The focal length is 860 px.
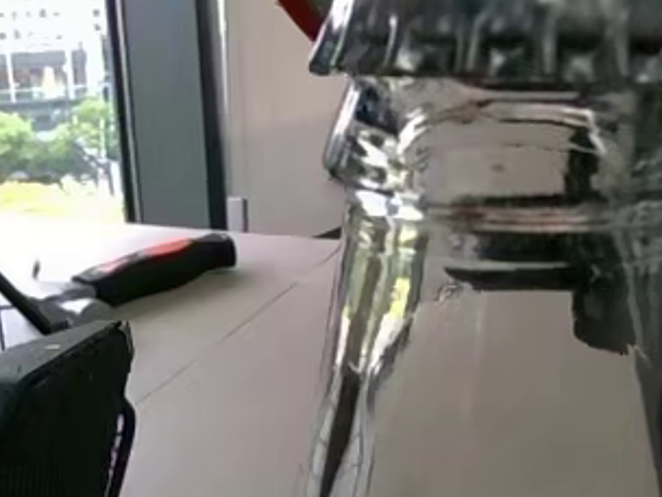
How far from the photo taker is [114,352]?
92 millimetres

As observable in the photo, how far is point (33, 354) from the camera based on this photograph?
82mm

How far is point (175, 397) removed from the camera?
0.391m

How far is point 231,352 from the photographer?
44.1 centimetres

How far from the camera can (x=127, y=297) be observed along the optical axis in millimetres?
540
